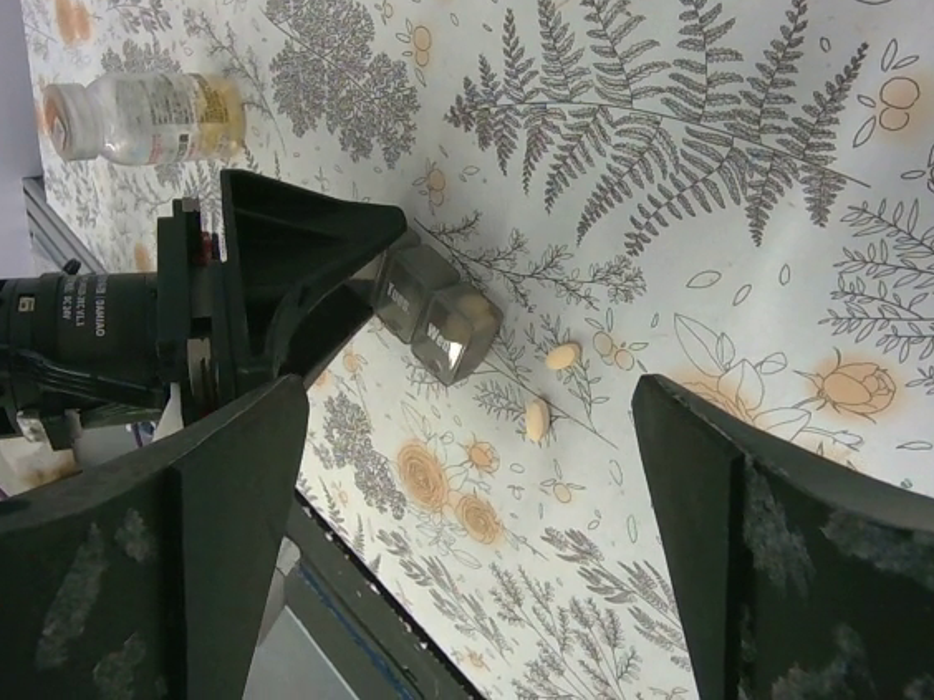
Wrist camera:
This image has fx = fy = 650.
Report the distance the bottle near (129, 119) lies ahead of the fingertips along the gripper's heading.
A: 34cm
B: 22cm
B
Find the left/right offset of the bottle near (129, 119) relative to the tips of the gripper.
A: right by 18cm
B: left by 18cm
B
